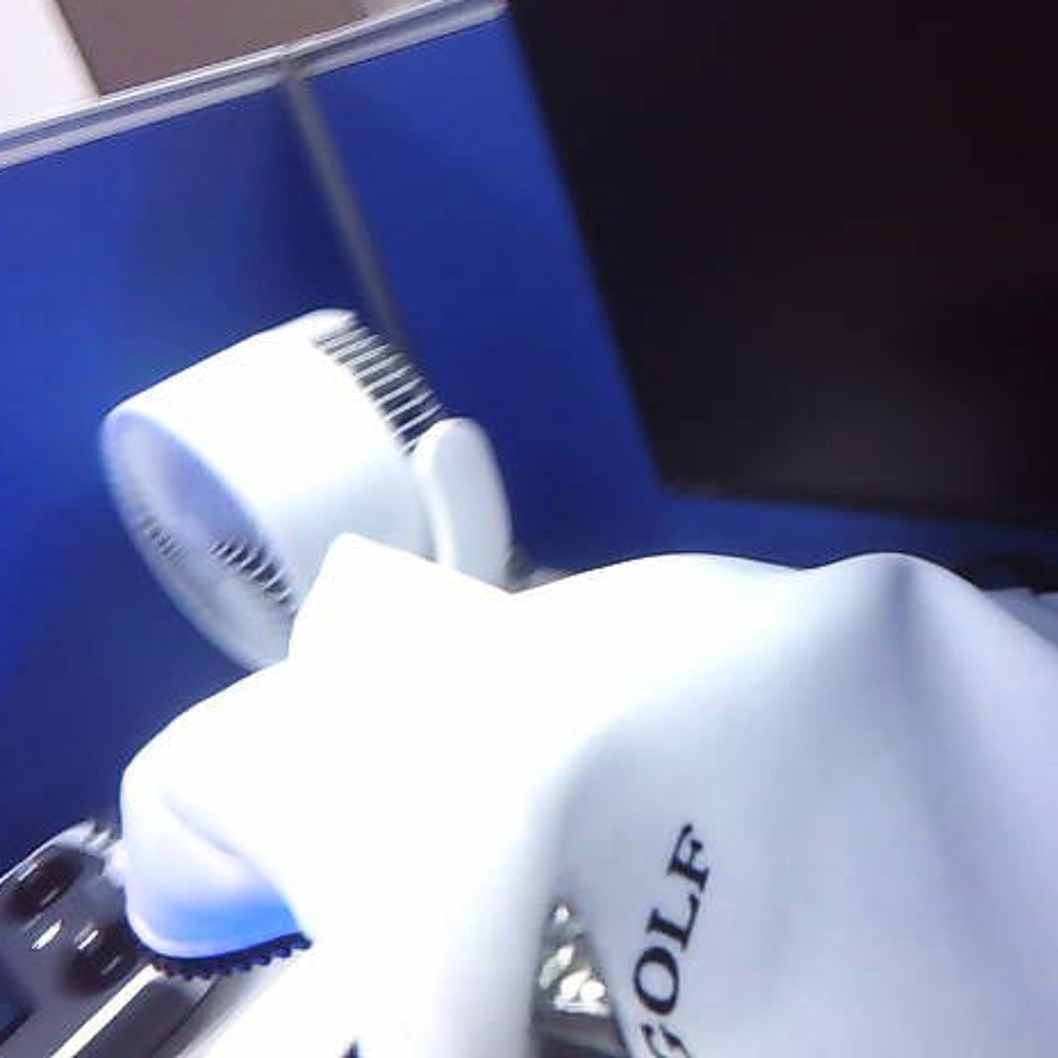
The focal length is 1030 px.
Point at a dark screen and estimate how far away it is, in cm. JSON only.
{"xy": [956, 240], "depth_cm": 36.6}
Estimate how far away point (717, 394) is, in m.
0.480
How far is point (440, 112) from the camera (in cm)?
71.0
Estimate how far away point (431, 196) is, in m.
0.752
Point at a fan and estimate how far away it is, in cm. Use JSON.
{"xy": [296, 478], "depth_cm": 57.6}
